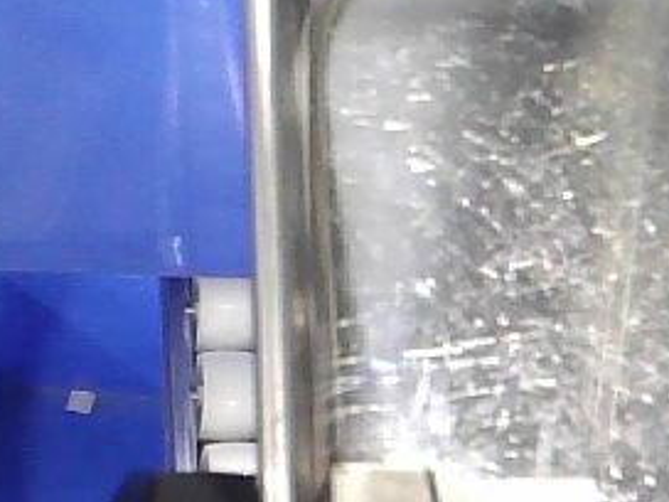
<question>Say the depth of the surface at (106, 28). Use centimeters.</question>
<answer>32.0 cm.</answer>
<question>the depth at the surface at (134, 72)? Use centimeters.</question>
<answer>The camera is 33.7 cm from the surface at (134, 72).</answer>
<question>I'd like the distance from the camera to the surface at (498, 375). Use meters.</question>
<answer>0.151 m from the camera.</answer>
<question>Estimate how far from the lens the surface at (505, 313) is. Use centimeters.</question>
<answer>Roughly 15.4 cm from the viewpoint.</answer>
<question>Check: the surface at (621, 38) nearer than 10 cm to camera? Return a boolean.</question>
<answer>false</answer>
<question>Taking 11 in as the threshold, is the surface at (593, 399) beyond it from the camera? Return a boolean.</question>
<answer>false</answer>
